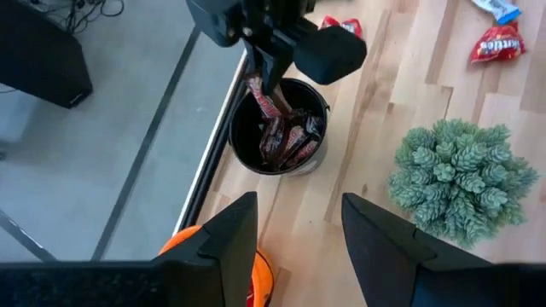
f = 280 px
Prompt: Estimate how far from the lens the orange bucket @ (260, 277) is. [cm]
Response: 34 cm

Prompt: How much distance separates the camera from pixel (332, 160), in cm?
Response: 47 cm

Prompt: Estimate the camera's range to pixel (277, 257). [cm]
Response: 46 cm

